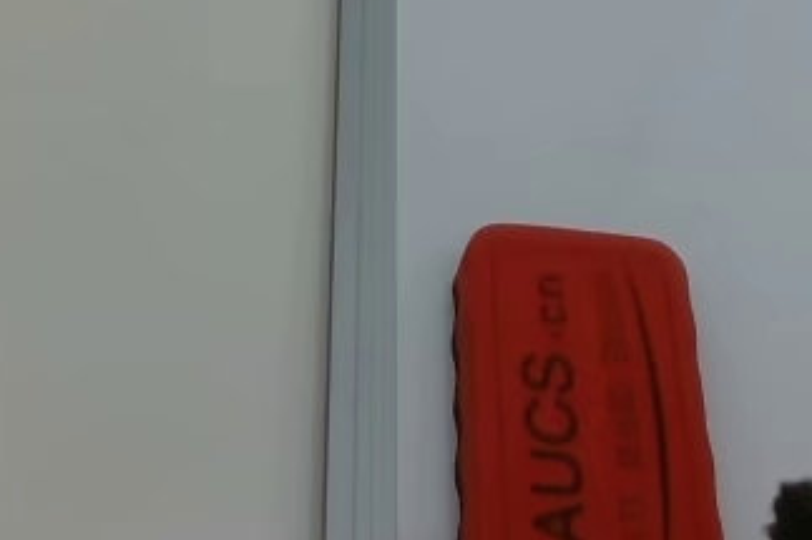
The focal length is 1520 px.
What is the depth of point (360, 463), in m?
0.35
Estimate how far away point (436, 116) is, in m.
0.41
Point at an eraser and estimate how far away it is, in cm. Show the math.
Location: (592, 526)
Endpoints: (458, 453), (710, 447)
Apparent span = sqrt((710 - 458)**2 + (453 - 447)**2) = 252 px
Actual span ~ 5.5 cm
Distance from the camera = focal length * actual span / apparent span = 1520 * 5.5 / 252 = 33.2 cm
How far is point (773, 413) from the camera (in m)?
0.36
